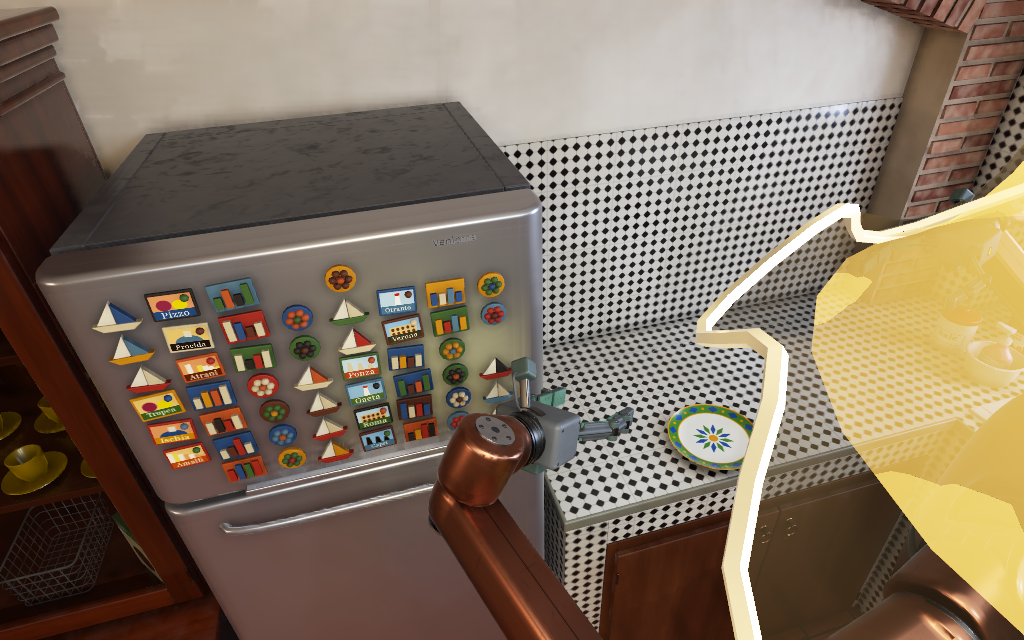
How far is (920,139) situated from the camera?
5.782 feet

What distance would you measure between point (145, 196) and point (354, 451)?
1.796ft

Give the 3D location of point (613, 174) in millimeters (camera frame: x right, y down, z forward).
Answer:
(288, -413, 1660)

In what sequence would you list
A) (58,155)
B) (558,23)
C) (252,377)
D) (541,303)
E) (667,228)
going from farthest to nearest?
(667,228)
(558,23)
(58,155)
(541,303)
(252,377)

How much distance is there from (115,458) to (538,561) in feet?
3.032

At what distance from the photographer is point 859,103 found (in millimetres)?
1759

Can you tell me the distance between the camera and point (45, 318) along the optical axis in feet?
3.086

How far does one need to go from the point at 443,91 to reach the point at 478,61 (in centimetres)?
10.9

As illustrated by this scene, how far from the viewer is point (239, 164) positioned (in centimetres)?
108.1

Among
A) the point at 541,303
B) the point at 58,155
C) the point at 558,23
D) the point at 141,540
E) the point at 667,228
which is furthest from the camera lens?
the point at 667,228

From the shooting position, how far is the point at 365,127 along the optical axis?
4.115ft

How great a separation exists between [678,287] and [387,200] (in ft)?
4.217

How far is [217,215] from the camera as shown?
887 mm

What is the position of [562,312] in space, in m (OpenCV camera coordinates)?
(0.162, -0.024, 1.875)

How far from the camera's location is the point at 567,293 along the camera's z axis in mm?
1840

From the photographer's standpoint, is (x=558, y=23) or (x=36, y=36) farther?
(x=558, y=23)

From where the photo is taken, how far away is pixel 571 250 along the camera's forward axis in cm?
175.8

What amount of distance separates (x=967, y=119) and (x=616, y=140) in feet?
3.532

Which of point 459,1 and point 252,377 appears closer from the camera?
point 252,377

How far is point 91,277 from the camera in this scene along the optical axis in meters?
0.749

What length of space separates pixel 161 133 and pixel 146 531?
2.781 feet

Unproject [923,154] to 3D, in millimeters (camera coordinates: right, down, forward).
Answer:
(1240, -499, 1762)

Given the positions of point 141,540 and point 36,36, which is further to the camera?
point 141,540
